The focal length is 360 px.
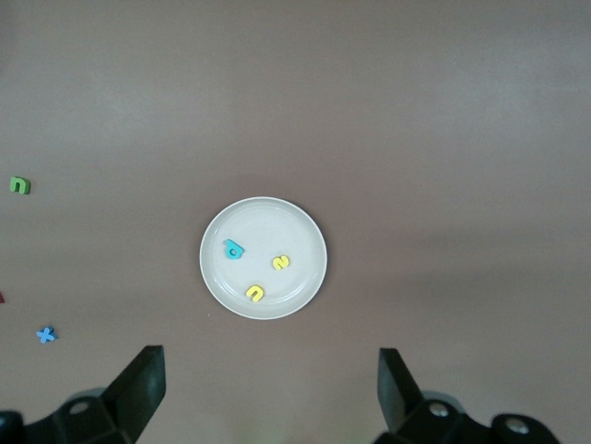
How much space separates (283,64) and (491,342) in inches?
22.32

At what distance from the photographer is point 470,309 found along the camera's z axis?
23.67 inches

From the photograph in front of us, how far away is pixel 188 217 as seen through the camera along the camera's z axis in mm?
579

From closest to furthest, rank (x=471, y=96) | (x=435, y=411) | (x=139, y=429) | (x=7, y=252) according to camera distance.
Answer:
1. (x=435, y=411)
2. (x=139, y=429)
3. (x=471, y=96)
4. (x=7, y=252)

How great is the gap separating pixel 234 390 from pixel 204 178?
37.3 centimetres

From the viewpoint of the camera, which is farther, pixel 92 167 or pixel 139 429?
pixel 92 167

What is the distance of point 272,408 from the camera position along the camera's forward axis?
64.1cm

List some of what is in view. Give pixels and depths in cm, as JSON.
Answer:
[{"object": "beige plate", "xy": [279, 223], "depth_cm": 57.3}]

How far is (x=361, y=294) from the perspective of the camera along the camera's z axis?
59.9 cm

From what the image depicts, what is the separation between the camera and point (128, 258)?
0.593 metres

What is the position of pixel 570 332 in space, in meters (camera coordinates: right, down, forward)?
(0.469, 0.189, 0.607)

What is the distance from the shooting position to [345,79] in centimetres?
53.8

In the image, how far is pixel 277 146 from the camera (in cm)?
55.8

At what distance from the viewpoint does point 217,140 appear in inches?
21.93

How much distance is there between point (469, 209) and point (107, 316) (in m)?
0.623

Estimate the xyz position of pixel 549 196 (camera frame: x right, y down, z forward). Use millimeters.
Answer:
(402, -40, 566)

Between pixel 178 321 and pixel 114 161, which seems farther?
pixel 178 321

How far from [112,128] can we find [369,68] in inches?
15.70
